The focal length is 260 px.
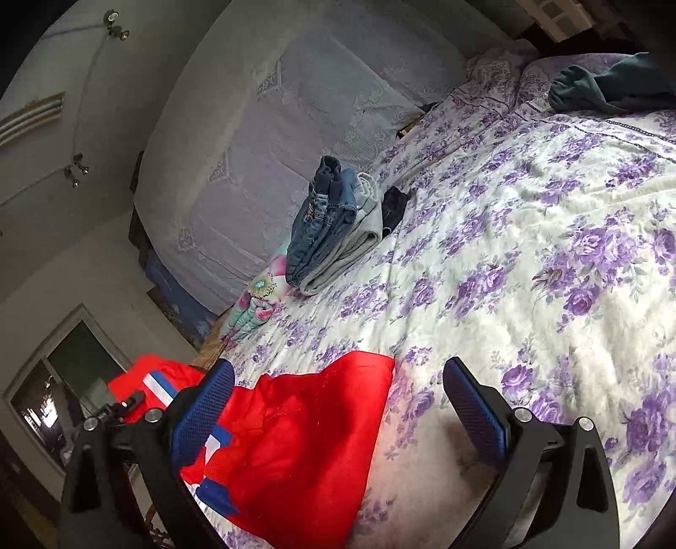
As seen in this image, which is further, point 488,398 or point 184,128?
point 184,128

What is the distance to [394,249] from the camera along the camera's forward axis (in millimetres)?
379

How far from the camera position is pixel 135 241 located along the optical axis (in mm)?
1741

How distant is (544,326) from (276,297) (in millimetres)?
697

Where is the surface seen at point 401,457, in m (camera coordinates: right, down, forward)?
(0.032, 0.089, 0.113)

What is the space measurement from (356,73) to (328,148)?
290 millimetres

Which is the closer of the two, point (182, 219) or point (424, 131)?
point (424, 131)

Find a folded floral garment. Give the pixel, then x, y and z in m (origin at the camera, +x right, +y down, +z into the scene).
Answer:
(258, 304), at (-0.241, 0.050, 0.743)

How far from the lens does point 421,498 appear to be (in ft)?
0.272

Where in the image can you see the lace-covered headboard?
[271,139]

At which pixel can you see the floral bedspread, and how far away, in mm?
(528, 262), 133 mm

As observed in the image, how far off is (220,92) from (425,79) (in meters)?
0.815

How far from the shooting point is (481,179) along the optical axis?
298 millimetres

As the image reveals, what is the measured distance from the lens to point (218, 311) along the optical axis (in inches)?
56.53

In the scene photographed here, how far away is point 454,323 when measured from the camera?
6.37 inches

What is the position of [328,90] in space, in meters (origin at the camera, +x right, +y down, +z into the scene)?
(-0.036, -0.639, 0.665)

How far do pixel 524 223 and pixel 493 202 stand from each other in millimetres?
84

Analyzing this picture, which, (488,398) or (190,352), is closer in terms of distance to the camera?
(488,398)

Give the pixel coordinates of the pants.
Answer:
(309,431)

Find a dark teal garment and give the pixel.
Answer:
[609, 85]

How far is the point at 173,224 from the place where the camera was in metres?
1.178

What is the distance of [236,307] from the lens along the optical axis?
826mm
